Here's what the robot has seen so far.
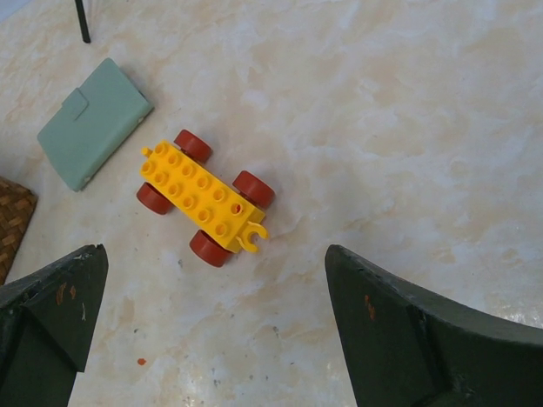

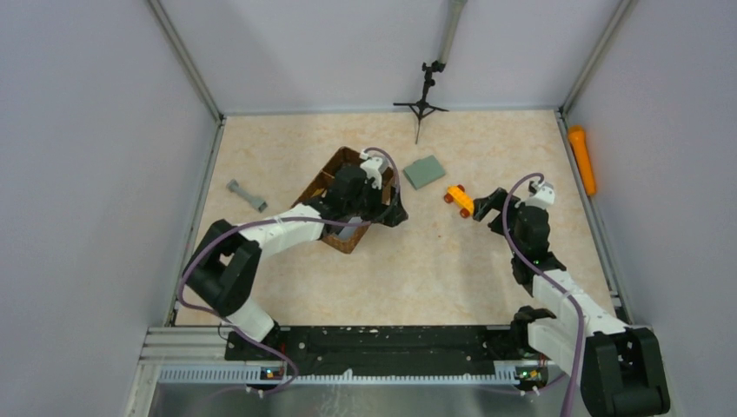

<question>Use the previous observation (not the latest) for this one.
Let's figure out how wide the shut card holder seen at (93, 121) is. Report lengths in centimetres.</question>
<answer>10.5 cm</answer>
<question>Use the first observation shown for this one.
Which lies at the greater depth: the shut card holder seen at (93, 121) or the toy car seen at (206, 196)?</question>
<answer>The shut card holder</answer>
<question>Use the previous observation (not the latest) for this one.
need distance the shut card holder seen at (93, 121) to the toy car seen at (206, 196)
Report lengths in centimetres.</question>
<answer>15.3 cm</answer>
